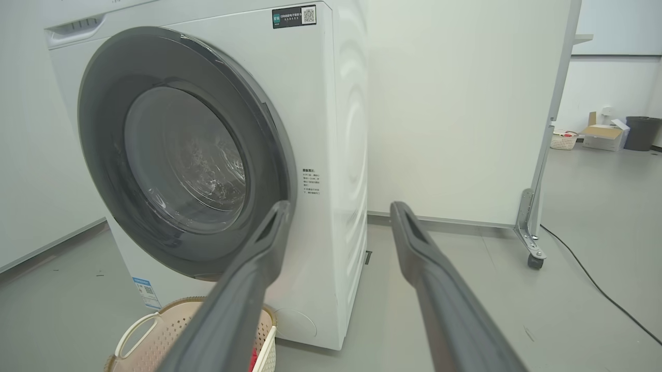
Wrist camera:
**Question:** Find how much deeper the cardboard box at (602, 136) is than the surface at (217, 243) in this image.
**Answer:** ~184.4 cm.

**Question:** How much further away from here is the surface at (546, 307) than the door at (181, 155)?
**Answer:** ~13.6 cm.

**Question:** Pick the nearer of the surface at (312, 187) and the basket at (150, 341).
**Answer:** The surface at (312, 187).

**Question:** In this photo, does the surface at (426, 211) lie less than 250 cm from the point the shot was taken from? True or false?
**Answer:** True.

